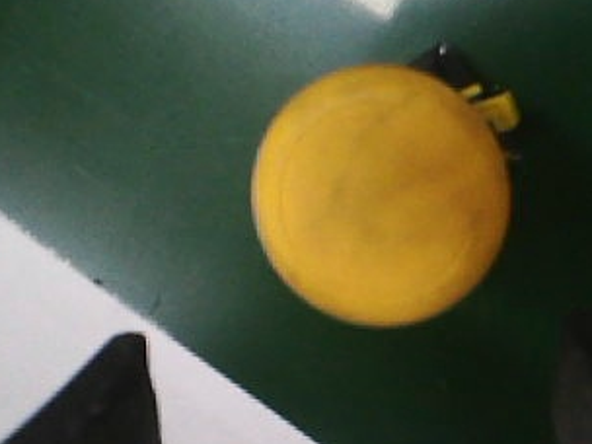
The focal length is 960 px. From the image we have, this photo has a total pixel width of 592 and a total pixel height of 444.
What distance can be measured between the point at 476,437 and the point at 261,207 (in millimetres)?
96

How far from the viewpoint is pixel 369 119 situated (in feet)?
0.47

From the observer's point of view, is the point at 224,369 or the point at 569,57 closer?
the point at 569,57

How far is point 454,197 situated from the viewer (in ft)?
0.47

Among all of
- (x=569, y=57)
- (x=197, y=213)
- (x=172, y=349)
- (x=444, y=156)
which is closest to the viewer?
(x=444, y=156)

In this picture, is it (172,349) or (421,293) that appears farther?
(172,349)

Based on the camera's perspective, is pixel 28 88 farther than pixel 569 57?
Yes

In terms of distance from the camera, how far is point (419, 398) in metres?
0.22

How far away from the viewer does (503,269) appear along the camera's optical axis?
21.1 cm

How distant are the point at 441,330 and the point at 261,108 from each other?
0.209ft

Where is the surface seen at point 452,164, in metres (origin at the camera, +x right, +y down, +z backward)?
(0.024, -0.009, -0.143)

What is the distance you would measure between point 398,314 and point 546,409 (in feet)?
0.27

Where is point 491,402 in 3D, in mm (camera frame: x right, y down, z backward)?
(44, 40, -217)

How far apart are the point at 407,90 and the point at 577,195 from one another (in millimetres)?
77

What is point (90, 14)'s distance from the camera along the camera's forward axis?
21.6 centimetres

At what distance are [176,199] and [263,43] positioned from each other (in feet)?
0.14

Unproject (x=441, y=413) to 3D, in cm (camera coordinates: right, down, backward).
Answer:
(3.3, 4.3, -22.0)

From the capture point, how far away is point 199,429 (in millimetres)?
310

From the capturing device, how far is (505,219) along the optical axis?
0.15m

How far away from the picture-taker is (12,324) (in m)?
0.31

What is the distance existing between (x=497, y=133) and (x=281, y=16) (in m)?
0.05

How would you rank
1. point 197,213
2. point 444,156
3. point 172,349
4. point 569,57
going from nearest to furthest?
1. point 444,156
2. point 569,57
3. point 197,213
4. point 172,349

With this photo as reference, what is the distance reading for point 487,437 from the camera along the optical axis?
0.719ft
